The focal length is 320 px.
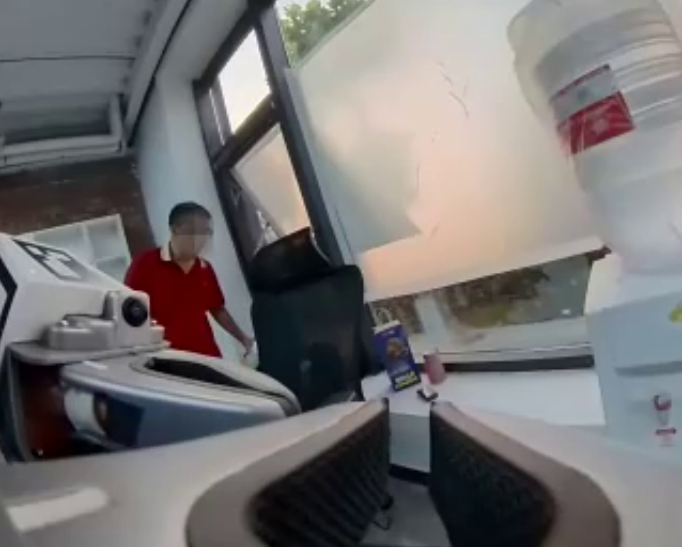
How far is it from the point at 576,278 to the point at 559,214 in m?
0.261

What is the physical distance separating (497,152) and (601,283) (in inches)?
26.85

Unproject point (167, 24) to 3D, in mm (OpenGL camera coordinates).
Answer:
(-1126, 1469, -1594)

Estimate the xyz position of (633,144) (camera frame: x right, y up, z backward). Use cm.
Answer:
(37.0, 16.5, -28.9)

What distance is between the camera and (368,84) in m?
1.223

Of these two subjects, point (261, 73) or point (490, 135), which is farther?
point (261, 73)

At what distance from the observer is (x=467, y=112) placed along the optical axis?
971mm

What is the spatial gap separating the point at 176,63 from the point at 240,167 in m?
0.864

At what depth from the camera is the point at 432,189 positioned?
1.168 meters

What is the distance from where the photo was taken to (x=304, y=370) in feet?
3.654

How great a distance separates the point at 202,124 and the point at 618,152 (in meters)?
2.535

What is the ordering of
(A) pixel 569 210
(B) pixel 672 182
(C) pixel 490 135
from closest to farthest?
1. (B) pixel 672 182
2. (A) pixel 569 210
3. (C) pixel 490 135

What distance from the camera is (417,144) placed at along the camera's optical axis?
3.776 feet

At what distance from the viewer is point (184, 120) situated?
7.026 ft

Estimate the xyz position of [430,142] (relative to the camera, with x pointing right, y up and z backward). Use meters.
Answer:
(0.324, 0.493, -1.109)

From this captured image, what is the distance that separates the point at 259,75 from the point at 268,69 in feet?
0.972

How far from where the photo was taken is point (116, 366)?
145mm

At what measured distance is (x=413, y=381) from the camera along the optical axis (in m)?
1.337

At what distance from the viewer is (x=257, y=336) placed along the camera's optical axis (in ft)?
4.235

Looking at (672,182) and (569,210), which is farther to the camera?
(569,210)

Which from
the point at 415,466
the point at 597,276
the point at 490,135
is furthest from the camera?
the point at 415,466

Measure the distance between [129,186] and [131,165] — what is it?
216 mm

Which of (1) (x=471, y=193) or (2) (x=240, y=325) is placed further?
(2) (x=240, y=325)
